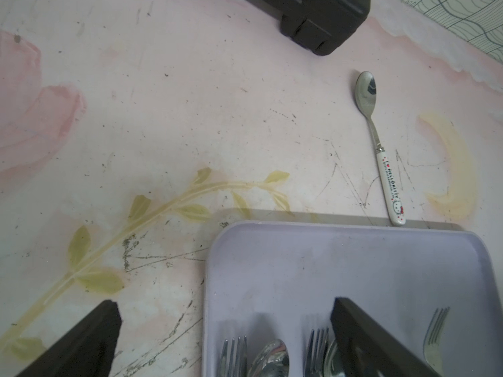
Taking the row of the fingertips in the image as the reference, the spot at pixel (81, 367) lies below it.
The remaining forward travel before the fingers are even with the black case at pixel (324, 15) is 8.4 in.
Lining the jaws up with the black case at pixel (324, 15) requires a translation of 3.9 in right and 5.1 in up.
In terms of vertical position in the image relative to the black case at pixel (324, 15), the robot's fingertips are further down.
